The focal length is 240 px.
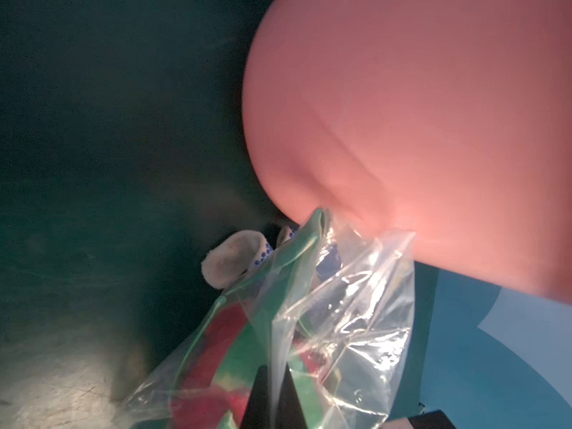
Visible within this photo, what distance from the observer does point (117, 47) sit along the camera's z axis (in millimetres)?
120

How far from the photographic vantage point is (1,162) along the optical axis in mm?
96

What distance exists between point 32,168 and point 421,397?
2.636 feet

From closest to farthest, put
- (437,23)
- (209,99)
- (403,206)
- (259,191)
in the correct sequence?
1. (437,23)
2. (403,206)
3. (209,99)
4. (259,191)

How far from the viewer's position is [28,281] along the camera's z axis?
0.105 m

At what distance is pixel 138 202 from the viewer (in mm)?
132

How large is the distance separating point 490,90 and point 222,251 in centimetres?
14.9

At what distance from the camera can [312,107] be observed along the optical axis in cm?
11.2

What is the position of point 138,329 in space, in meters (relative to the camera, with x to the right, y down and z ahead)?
(-0.090, 0.066, 0.138)

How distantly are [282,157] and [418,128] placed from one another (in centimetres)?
6.5

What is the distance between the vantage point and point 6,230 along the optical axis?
99mm

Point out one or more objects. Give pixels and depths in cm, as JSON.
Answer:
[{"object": "lidded pink bucket", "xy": [415, 130], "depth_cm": 9.1}, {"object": "white blue-dotted cloth", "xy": [229, 256], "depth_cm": 16.6}]

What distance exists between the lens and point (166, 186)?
142 mm

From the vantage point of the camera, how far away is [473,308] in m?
0.527

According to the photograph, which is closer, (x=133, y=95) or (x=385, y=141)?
(x=385, y=141)

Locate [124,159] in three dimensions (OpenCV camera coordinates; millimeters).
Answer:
(-88, -27, 126)

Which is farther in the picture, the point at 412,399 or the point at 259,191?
the point at 412,399

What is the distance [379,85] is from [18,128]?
151mm
